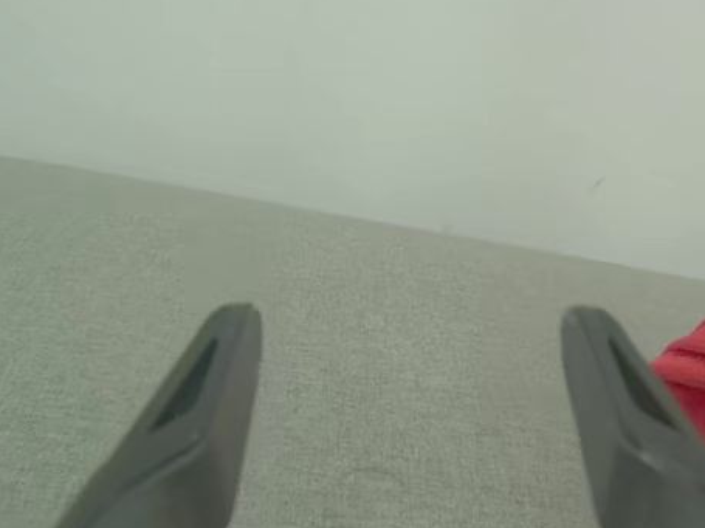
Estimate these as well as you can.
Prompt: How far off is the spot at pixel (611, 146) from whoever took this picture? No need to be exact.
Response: about 65 centimeters

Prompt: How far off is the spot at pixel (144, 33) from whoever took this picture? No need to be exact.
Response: about 60 centimeters

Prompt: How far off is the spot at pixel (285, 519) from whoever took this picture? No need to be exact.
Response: about 25 centimeters

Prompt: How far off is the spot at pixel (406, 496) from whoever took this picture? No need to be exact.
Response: about 27 centimeters

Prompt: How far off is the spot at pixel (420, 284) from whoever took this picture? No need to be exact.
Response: about 40 centimeters

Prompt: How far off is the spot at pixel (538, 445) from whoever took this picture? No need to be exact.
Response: about 30 centimeters

